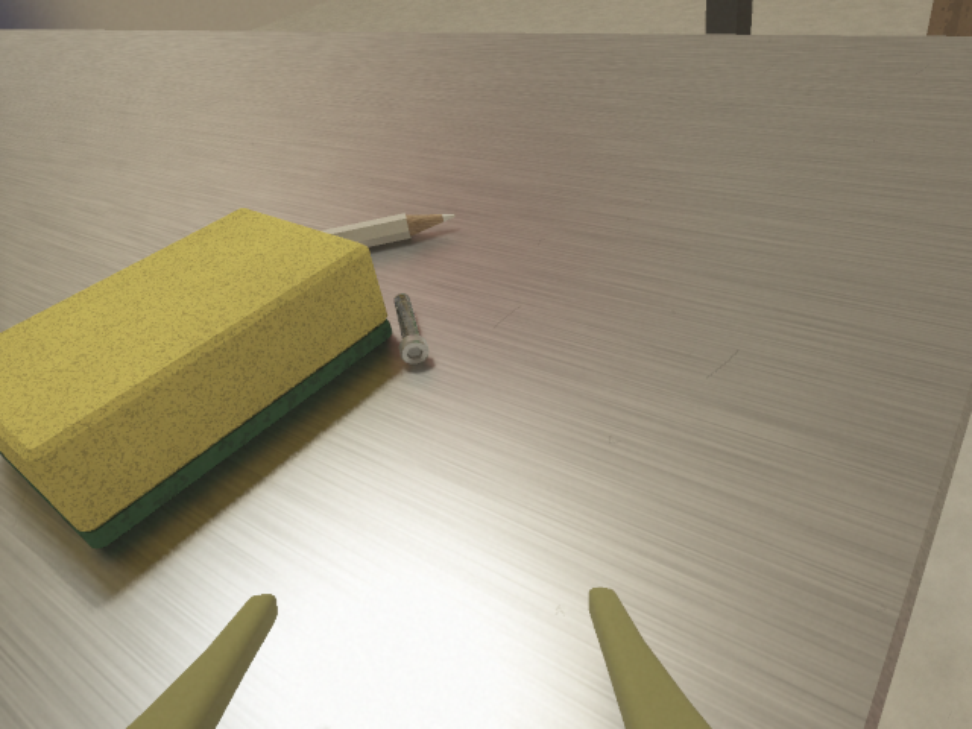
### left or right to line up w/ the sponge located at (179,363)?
left

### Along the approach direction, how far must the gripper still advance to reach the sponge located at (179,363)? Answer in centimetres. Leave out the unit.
5.8

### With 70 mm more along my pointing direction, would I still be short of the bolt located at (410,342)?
yes

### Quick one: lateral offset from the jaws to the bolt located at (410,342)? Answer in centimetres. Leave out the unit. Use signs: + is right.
-1.2

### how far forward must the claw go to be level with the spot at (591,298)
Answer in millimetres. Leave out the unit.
117

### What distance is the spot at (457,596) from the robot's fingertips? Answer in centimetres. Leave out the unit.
2.3

